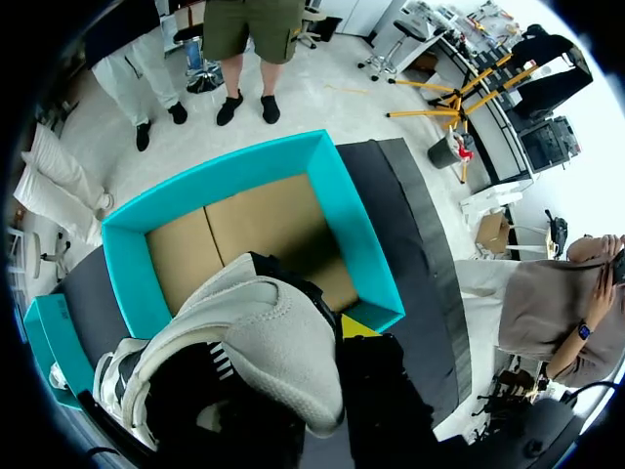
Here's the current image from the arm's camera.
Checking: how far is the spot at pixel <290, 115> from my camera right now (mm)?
That's 1242 millimetres.
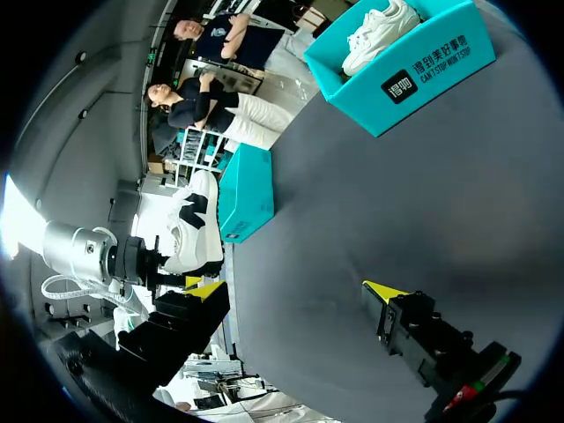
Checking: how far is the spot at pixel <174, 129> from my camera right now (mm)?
That's 2654 millimetres.
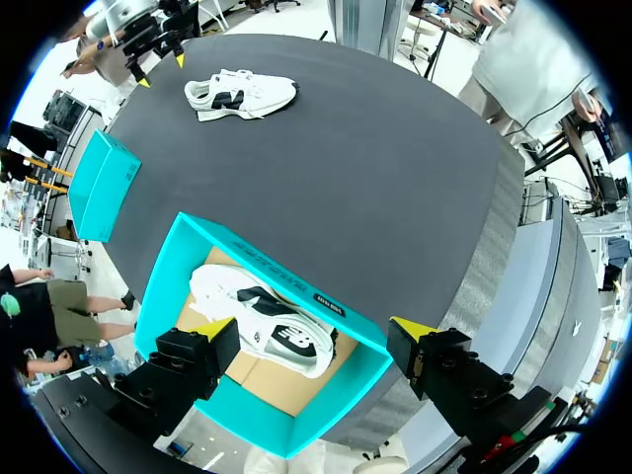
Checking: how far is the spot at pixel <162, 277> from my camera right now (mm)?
That's 287 millimetres.
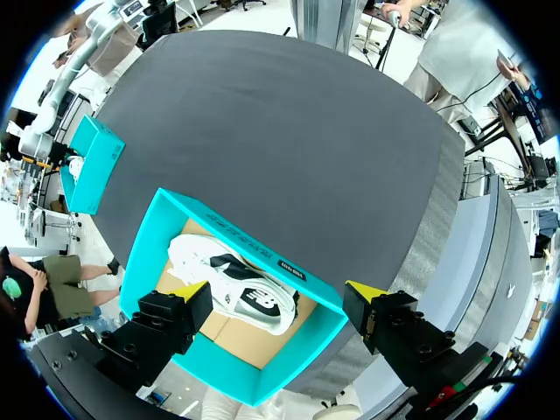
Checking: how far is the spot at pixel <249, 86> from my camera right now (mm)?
That's 430 millimetres.
